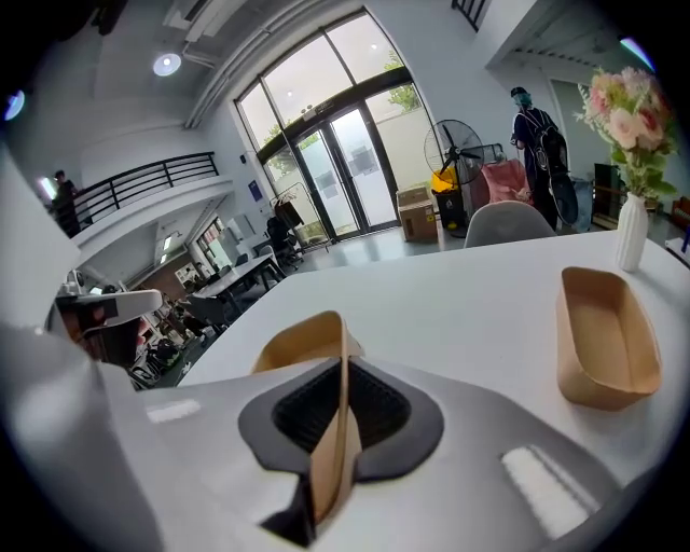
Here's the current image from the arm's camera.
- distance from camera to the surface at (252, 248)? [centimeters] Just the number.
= 395.3
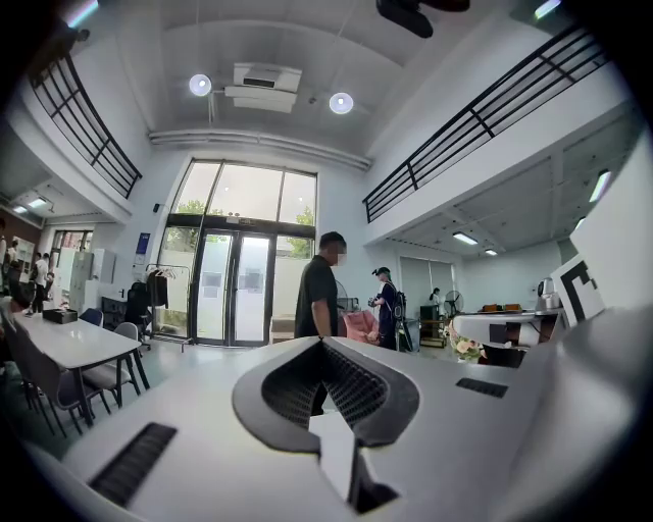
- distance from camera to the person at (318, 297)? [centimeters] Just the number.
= 97.9
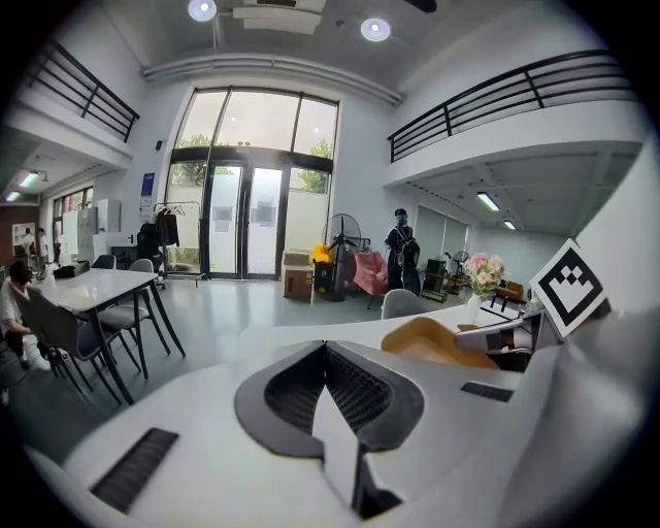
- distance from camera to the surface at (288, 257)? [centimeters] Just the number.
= 284.0
